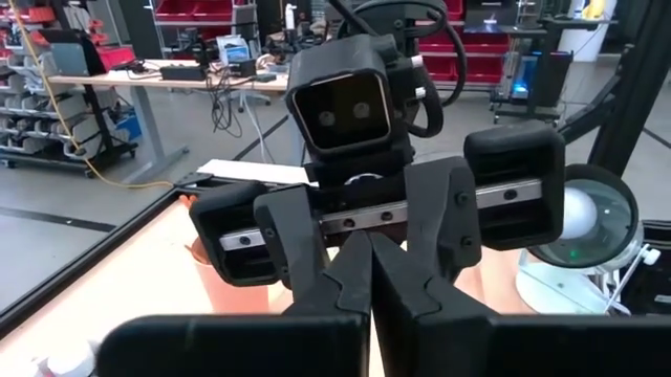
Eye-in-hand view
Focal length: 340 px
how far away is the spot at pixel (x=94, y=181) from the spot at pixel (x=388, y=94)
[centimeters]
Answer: 319cm
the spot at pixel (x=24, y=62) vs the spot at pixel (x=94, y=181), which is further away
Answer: the spot at pixel (x=94, y=181)
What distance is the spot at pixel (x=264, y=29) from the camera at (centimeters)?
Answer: 453cm
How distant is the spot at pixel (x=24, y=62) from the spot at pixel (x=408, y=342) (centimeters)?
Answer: 323cm
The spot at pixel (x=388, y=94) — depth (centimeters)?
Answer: 16cm
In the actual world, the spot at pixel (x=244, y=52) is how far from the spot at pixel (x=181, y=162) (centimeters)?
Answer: 120cm
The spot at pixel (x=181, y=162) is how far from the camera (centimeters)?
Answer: 293cm
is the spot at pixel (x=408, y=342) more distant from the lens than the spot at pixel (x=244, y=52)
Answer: nope
